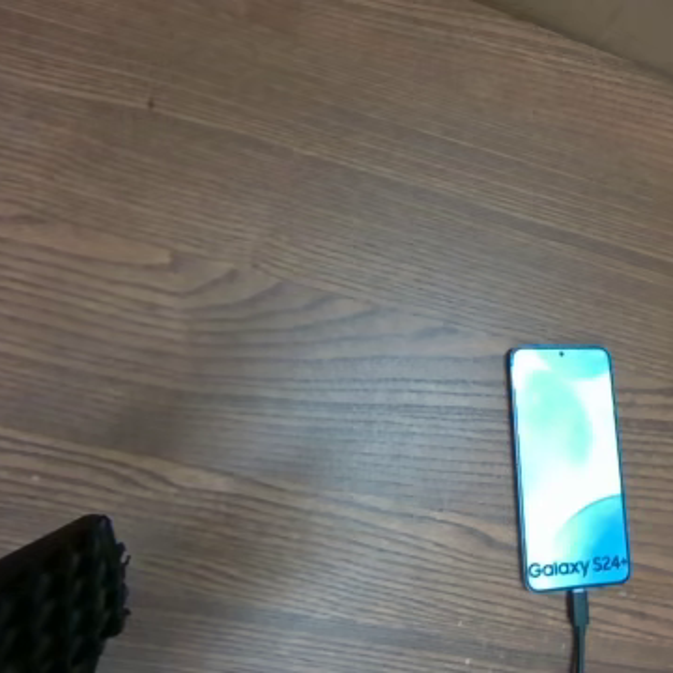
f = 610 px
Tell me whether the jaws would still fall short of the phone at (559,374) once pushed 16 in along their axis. No.
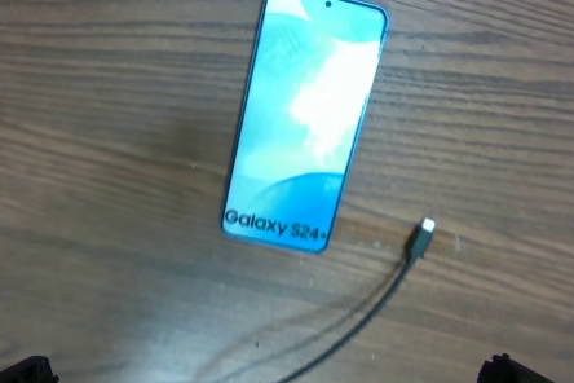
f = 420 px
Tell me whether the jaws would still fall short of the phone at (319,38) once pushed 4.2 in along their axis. Yes.
